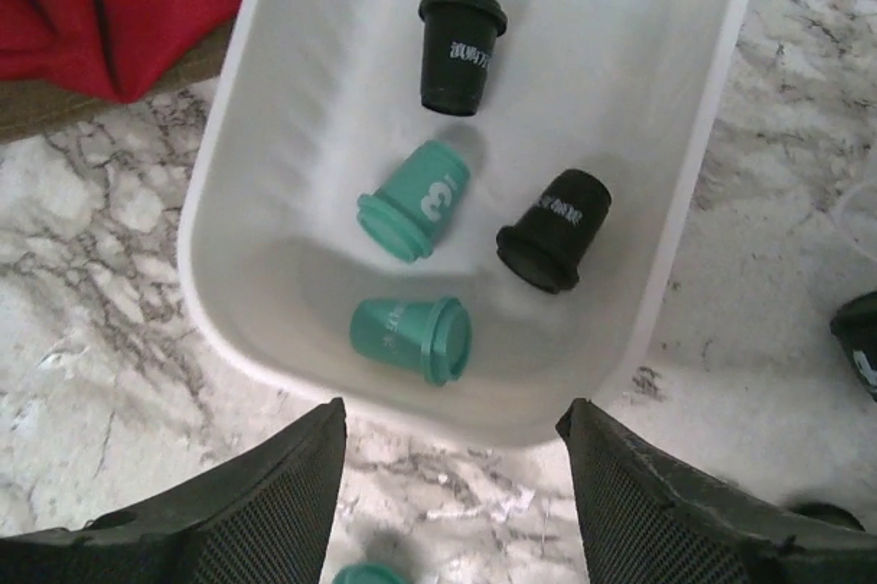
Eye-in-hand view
On which side, left or right, of the fingers is the red cloth at (107, 49)?
Answer: left
How much does the wrist need to advance for the fingertips to be even with the black tapered plastic coffee capsule at (543, 248)? Measure in cm. Number only.
Answer: 8.1
What lateral correction lines the TCP up with the black tapered plastic coffee capsule at (543, 248)? Measure in cm.
Answer: 3.5 to the right
How far forward must the end effector still travel before its fingertips draw level with the red cloth at (107, 49)? Measure in cm. Number only.
Answer: 18.8
